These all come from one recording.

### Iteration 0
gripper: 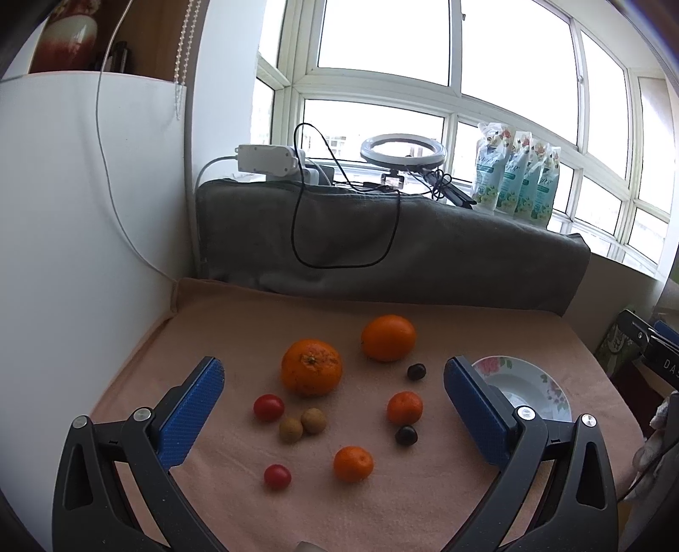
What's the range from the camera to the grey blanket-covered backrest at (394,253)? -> 0.406 m
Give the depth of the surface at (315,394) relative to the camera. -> 0.279 m
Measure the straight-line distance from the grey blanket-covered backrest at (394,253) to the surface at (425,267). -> 0.057 m

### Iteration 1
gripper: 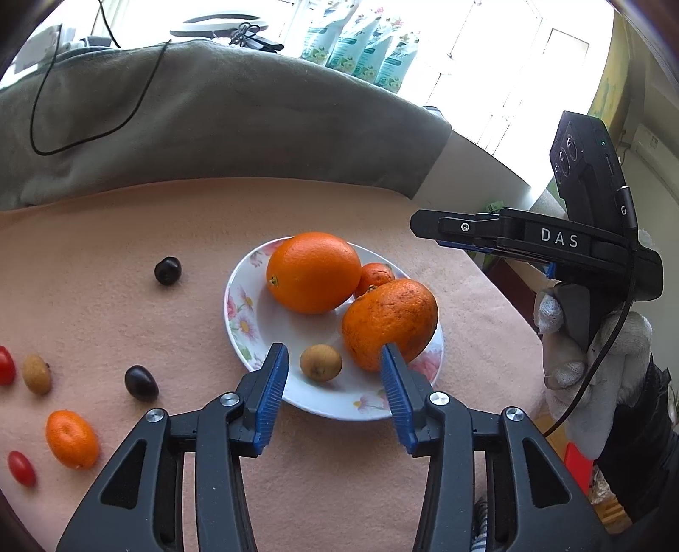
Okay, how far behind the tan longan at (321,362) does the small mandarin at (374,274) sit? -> 0.060 m
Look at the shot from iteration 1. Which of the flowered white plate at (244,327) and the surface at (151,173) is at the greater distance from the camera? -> The surface at (151,173)
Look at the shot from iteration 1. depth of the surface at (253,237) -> 0.269 m
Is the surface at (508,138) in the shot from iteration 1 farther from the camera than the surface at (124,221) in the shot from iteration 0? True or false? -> True
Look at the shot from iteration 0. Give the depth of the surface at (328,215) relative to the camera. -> 0.384 m
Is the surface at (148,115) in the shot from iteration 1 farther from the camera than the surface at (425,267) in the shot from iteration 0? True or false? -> False
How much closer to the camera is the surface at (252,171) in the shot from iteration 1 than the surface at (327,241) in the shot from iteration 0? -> 0.081 m
